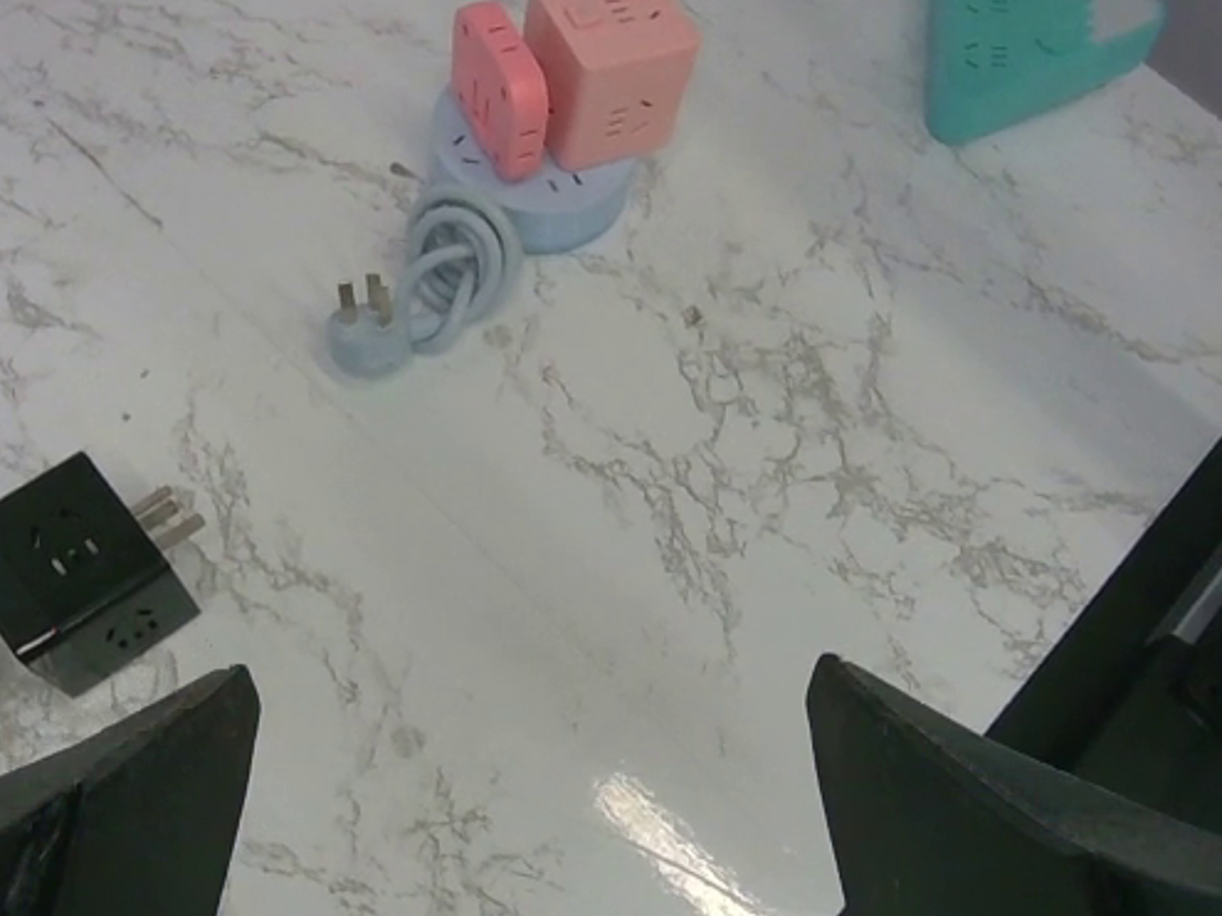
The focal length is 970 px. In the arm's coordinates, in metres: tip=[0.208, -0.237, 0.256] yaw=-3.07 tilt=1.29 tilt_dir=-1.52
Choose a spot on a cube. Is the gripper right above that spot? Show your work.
Cube: pixel (611, 35)
Where the gripper would land: (475, 870)
Error right in the image ~ 0.045 m
Error up in the image ~ 0.333 m
Image right, in the arm's axes = (cos(yaw), sin(yaw)) = (cos(-3.07), sin(-3.07)) = (-0.997, -0.072)
Image up, in the arm's axes = (-sin(yaw), cos(yaw)) = (0.072, -0.997)
Move = error right * image right + error up * image up = 0.045 * (-0.997, -0.072) + 0.333 * (0.072, -0.997) = (-0.021, -0.335) m
Target = tip + move = (0.208, -0.237) + (-0.021, -0.335) = (0.187, -0.572) m
Distance to move = sqrt((-0.021)**2 + (-0.335)**2) = 0.336 m
Lined up (within 0.02 m)? 0.336 >= 0.02, so no
